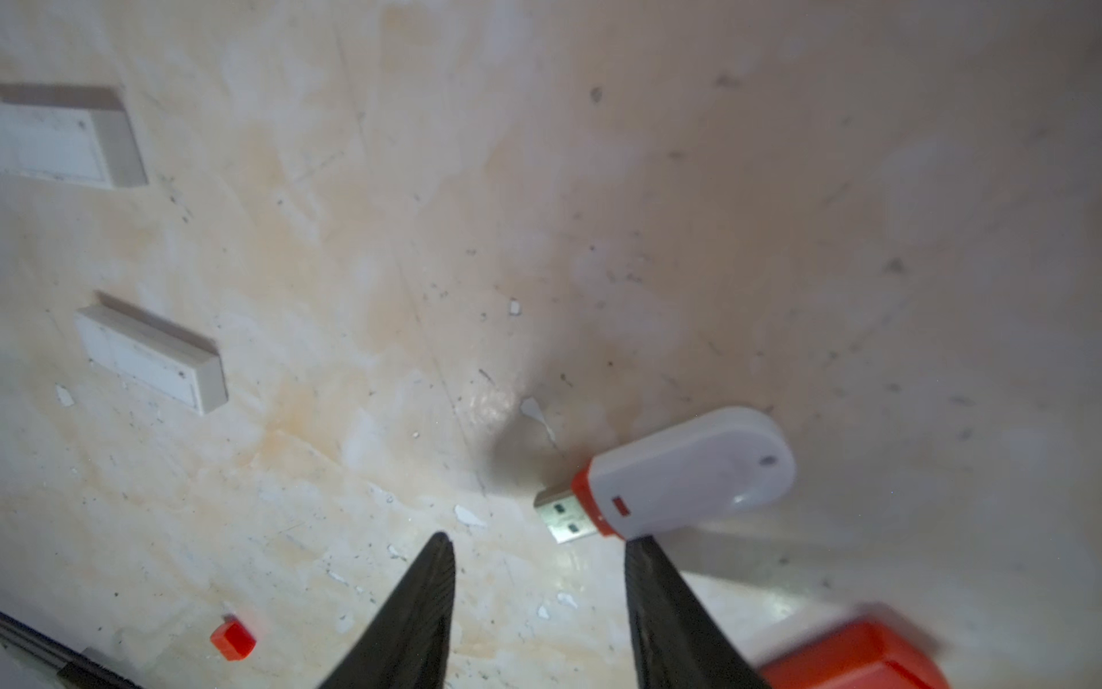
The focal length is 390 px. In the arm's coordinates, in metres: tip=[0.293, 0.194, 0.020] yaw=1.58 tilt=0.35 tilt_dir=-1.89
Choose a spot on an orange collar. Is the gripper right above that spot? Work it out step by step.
Orange collar: pixel (590, 504)
Going straight down, the gripper lands at: (552, 523)
Error right in the image ≈ 0.011 m
Error up in the image ≈ 0.011 m
Image right, in the arm's axes = (cos(yaw), sin(yaw)) = (cos(1.58), sin(1.58)) = (-0.009, 1.000)
Image up, in the arm's axes = (-sin(yaw), cos(yaw)) = (-1.000, -0.009)
Move = error right × image right + error up × image up = 0.011 × (-0.009, 1.000) + 0.011 × (-1.000, -0.009) = (-0.011, 0.011) m
New position = tip + move = (0.293, 0.194) + (-0.011, 0.011) = (0.282, 0.205) m
Distance to move = √((-0.011)² + 0.011²) = 0.016 m
Lined up (within 0.02 m)? 0.016 < 0.02, so yes
